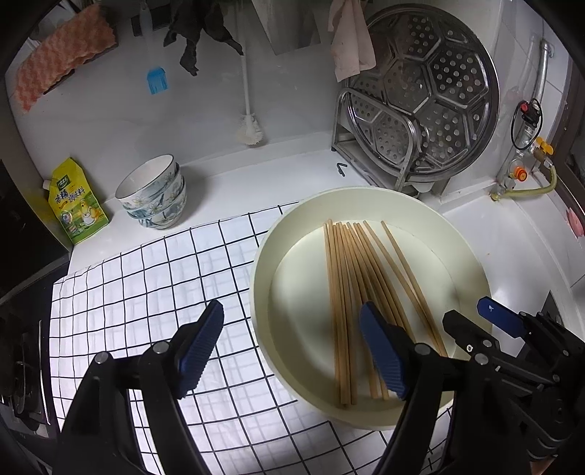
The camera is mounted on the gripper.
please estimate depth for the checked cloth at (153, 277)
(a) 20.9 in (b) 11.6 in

(b) 11.6 in

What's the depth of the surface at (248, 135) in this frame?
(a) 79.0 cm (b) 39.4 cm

(b) 39.4 cm

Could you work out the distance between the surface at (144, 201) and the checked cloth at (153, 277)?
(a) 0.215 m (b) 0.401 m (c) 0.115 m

(c) 0.115 m

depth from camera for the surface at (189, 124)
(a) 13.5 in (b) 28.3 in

(a) 13.5 in

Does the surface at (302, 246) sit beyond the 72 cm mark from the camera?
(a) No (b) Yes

(a) No

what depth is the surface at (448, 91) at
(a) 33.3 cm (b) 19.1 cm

(b) 19.1 cm

